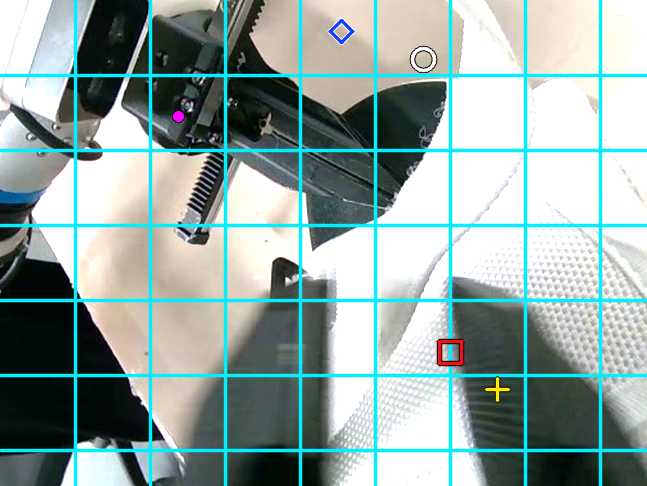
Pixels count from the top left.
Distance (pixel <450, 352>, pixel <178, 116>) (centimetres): 11.2
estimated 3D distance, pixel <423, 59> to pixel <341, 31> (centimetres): 5.7
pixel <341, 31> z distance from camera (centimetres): 26.4
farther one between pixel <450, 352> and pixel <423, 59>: pixel <423, 59>
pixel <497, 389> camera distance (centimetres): 7.2
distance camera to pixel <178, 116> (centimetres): 15.8
